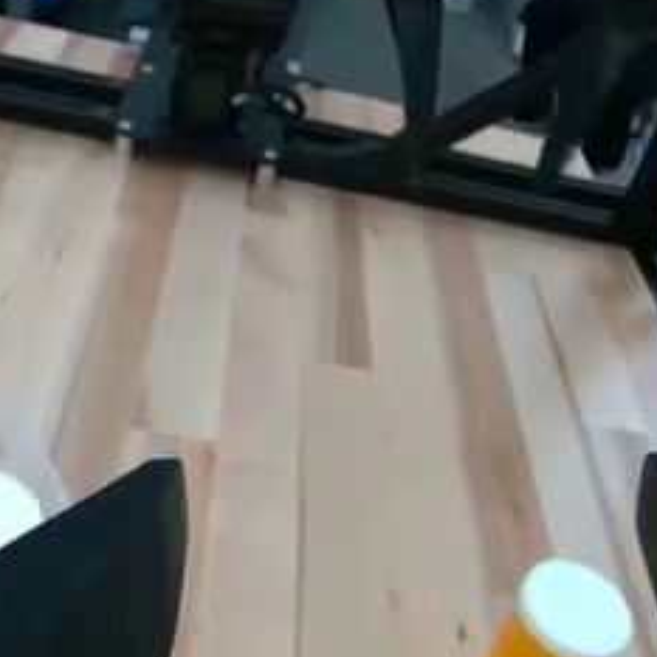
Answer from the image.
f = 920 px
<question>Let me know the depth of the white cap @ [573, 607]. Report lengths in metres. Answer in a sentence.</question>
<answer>The camera sees the white cap @ [573, 607] at a depth of 0.359 metres.</answer>
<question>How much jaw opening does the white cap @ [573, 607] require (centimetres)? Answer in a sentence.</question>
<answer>The breadth of the white cap @ [573, 607] is about 4.4 centimetres.</answer>
